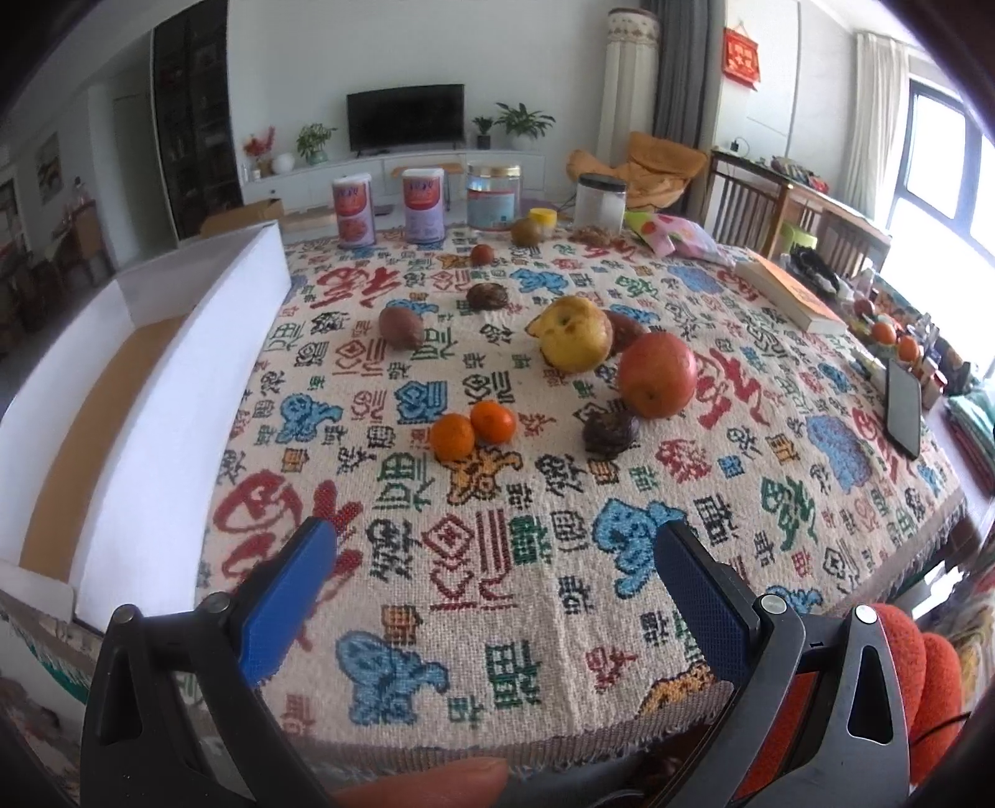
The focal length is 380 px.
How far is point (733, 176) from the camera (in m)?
1.70
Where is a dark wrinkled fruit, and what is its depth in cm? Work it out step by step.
Pixel: (609, 433)
Edge pixels: (609, 412), (611, 458)
Apparent size = √((611 − 609)² + (458 − 412)²) = 46 px
Physical size ≈ 3.3 cm
Distance from the camera = focal length × physical size ÷ apparent size = 380 × 3.3 ÷ 46 = 27.3 cm
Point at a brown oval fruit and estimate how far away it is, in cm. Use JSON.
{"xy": [402, 326], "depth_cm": 33.3}
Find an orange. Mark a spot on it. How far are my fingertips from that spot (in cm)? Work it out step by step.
Where the fingertips would meet: pixel (492, 511), depth ≈ 13.1 cm
Orange: pixel (495, 422), depth ≈ 26.2 cm
Forward = object depth − fingertip depth = 26.2 − 13.1 = 13.1 cm
Right of the fingertips ≈ 0.2 cm
Down from the fingertips ≈ -2.8 cm
Distance = √(forward² + right² + down²) = √(13.1² + 0.2² + (-2.8)²) = 13.4 cm
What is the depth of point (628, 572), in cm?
20.7
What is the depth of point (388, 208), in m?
2.44
